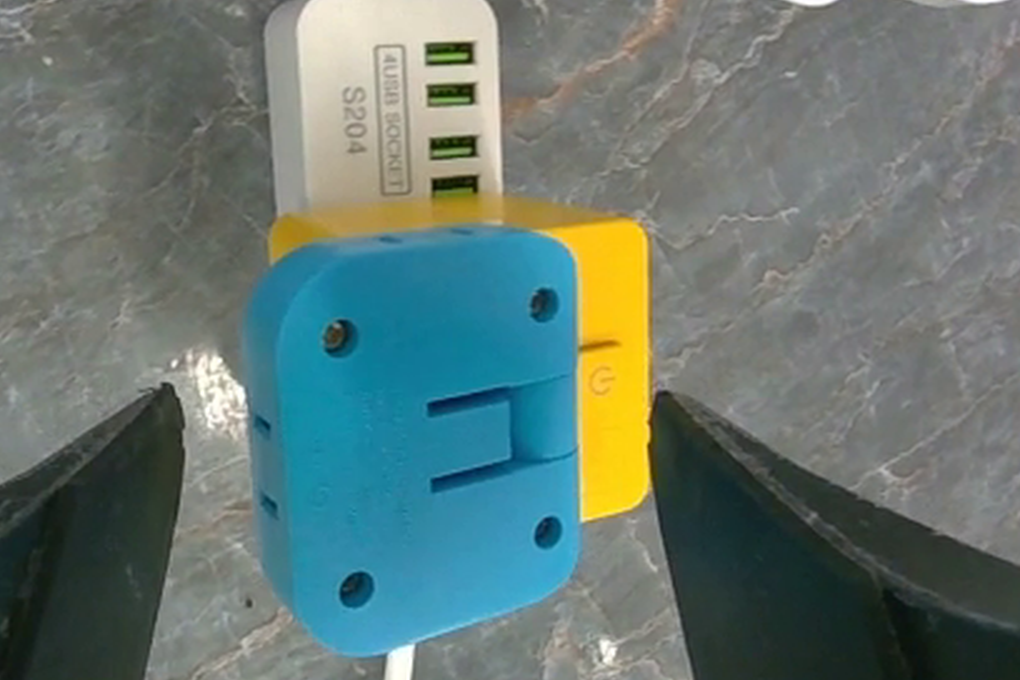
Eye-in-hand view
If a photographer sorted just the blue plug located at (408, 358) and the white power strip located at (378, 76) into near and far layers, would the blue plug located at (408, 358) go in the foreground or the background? the foreground
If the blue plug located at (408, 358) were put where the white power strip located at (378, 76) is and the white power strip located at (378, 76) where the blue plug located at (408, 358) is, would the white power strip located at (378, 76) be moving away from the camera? no
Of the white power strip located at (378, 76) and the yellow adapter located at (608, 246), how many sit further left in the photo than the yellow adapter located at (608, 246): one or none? one
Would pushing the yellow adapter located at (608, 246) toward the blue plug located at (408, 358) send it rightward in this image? no
